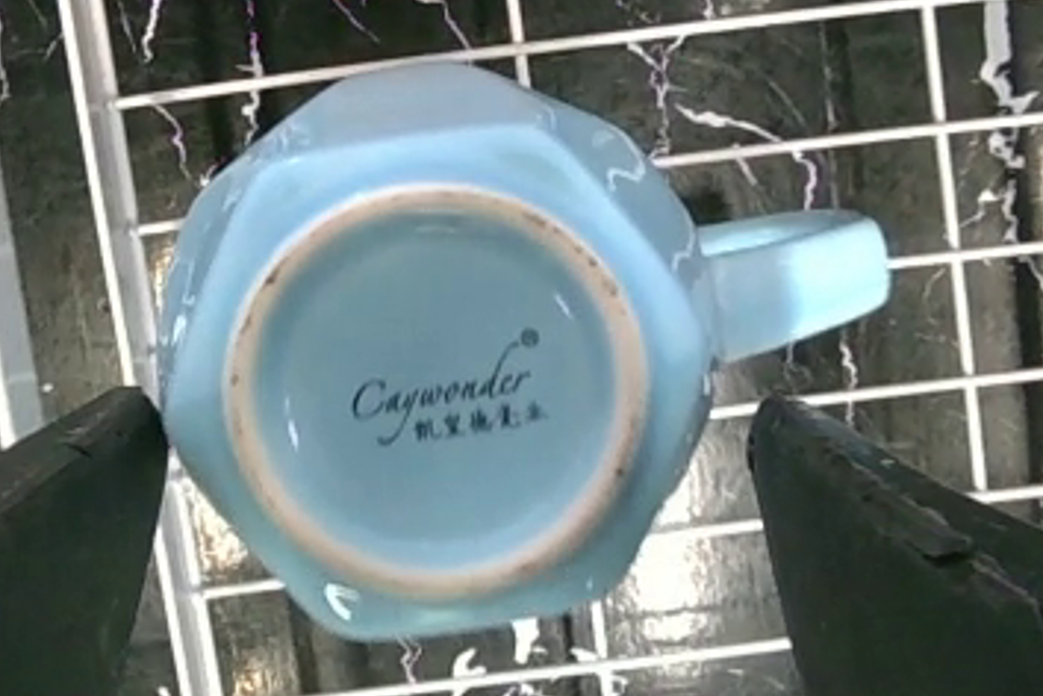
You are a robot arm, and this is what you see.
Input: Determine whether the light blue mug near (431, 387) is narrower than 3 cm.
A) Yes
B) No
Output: B) No
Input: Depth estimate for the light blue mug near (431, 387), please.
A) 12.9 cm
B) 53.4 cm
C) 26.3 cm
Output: A) 12.9 cm
